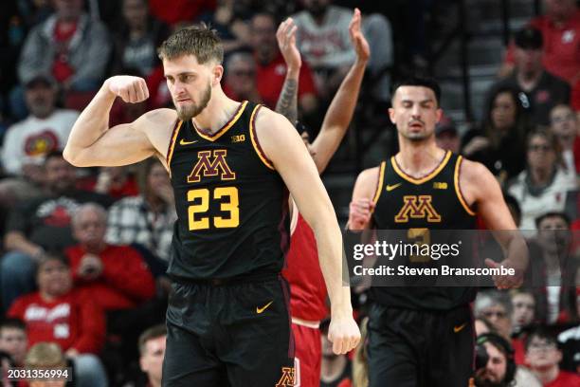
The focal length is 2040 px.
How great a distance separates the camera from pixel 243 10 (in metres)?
20.7

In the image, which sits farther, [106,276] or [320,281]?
[106,276]

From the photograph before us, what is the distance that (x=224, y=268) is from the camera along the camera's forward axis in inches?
344

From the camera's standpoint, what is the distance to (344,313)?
334 inches

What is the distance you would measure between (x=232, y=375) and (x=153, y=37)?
12.6m

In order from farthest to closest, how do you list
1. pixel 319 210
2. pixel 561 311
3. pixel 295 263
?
pixel 561 311
pixel 295 263
pixel 319 210

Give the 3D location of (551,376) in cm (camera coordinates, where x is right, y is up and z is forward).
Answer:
(172, -120, 1343)

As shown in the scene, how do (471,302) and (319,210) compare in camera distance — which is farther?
(471,302)

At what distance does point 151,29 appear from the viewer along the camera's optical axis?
21.2 meters

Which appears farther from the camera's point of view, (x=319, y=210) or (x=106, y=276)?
(x=106, y=276)

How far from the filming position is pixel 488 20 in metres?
21.5

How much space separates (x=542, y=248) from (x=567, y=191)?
12.3 feet

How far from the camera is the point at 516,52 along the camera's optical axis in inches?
722

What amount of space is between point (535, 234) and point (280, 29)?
235 centimetres

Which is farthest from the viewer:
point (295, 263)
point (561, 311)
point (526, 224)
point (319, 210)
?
point (526, 224)

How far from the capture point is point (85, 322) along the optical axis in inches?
634

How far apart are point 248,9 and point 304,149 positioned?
12315 mm

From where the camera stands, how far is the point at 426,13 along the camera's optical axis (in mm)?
20695

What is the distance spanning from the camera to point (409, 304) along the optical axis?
1148cm

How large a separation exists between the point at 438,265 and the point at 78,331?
5332mm

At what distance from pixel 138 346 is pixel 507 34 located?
593 centimetres

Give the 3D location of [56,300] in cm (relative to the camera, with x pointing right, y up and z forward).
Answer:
(-188, -86, 1640)

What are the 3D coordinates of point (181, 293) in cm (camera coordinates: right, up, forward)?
(-47, -44, 890)
